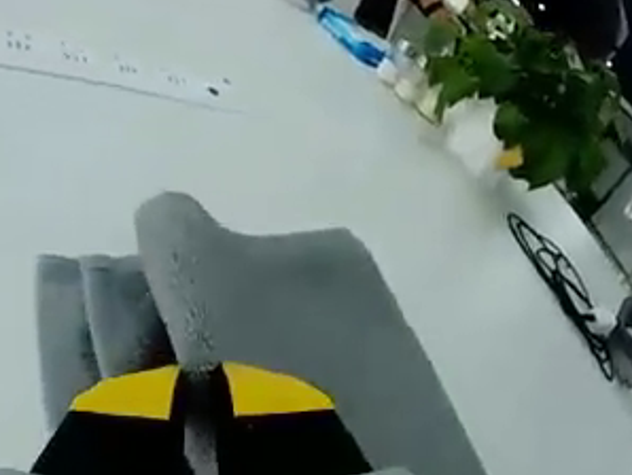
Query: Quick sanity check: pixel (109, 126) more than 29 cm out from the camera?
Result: No
